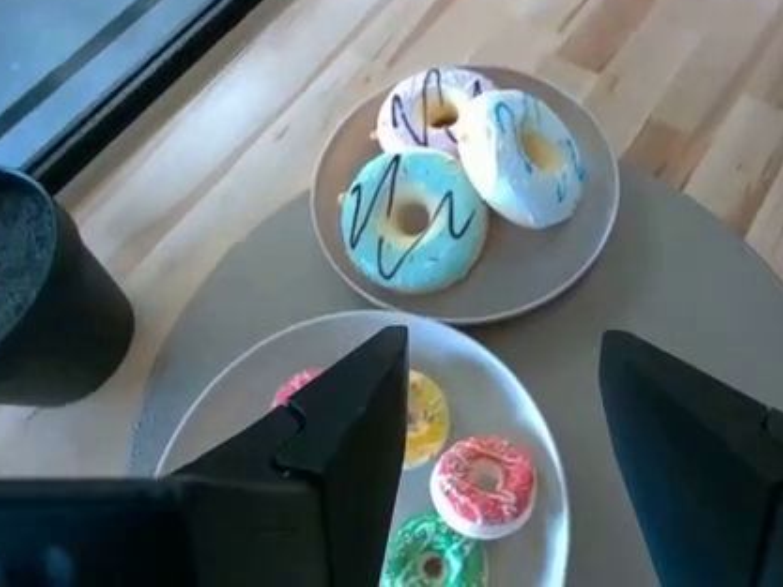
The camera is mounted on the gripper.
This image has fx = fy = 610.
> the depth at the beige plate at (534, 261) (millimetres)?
In this image, the depth of the beige plate at (534, 261) is roughly 357 mm.
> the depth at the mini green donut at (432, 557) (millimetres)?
In this image, the depth of the mini green donut at (432, 557) is roughly 280 mm.
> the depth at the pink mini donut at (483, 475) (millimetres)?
In this image, the depth of the pink mini donut at (483, 475) is roughly 281 mm.
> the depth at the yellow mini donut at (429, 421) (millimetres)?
In this image, the depth of the yellow mini donut at (429, 421) is roughly 302 mm.
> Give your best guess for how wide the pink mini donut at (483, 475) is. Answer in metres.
The real width of the pink mini donut at (483, 475) is roughly 0.047 m.
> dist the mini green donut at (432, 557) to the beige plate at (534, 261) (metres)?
The actual distance between the mini green donut at (432, 557) and the beige plate at (534, 261) is close to 0.166 m.
